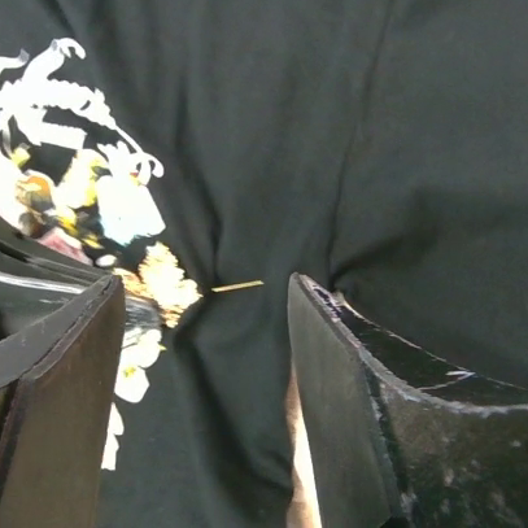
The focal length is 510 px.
[request] Does the clothing lie closer than 17 cm to the tips of the claw? Answer yes or no.
[reply] yes
